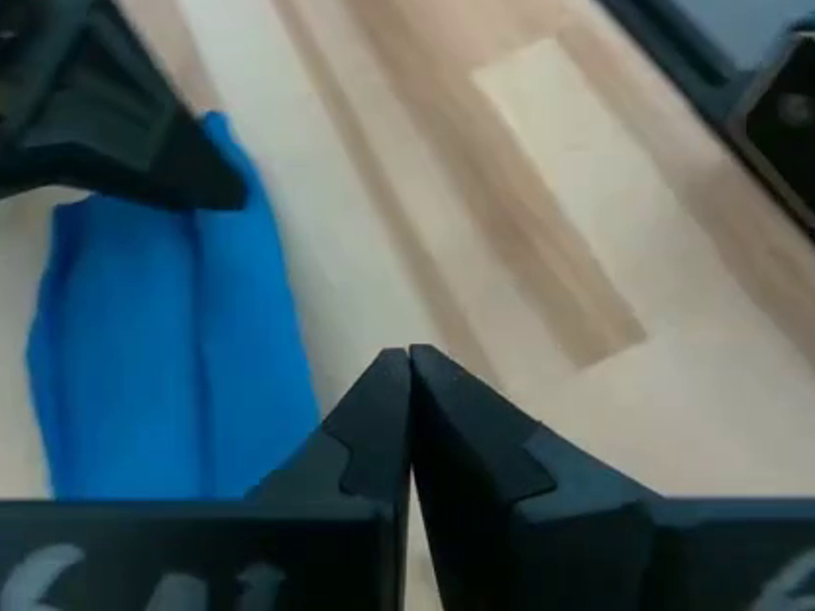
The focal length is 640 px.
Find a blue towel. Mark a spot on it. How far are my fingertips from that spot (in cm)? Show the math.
Where the fingertips would meet: pixel (402, 376), depth ≈ 11.0 cm
Blue towel: pixel (173, 397), depth ≈ 20.1 cm
Forward = object depth − fingertip depth = 20.1 − 11.0 = 9.1 cm
Right of the fingertips ≈ -6.4 cm
Down from the fingertips ≈ 2.3 cm
Straight-line distance = √(forward² + right² + down²) = √(9.1² + (-6.4)² + 2.3²) = 11.4 cm
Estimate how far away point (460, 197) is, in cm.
21.8
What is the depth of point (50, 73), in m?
0.166
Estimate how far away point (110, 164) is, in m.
0.190
